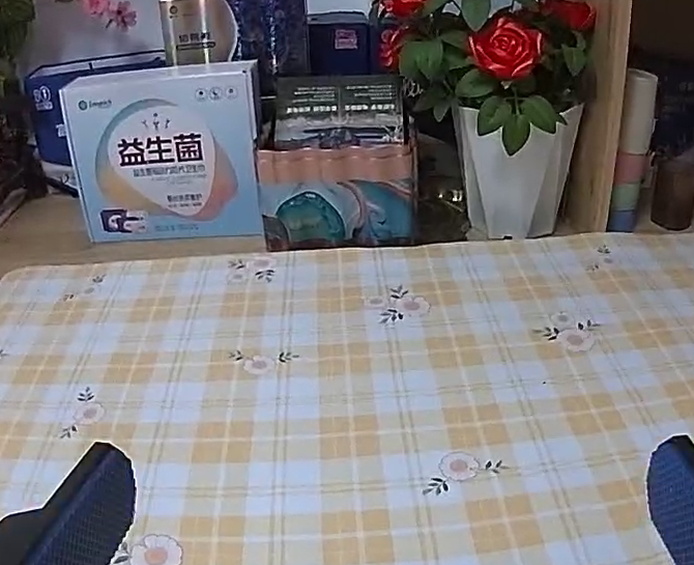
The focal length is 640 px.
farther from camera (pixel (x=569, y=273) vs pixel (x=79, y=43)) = pixel (x=79, y=43)
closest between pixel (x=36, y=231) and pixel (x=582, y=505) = pixel (x=582, y=505)
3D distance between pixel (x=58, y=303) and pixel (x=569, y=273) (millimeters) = 609
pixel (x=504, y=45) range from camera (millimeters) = 640
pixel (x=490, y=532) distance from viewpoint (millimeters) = 426
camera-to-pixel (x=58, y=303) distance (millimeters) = 707
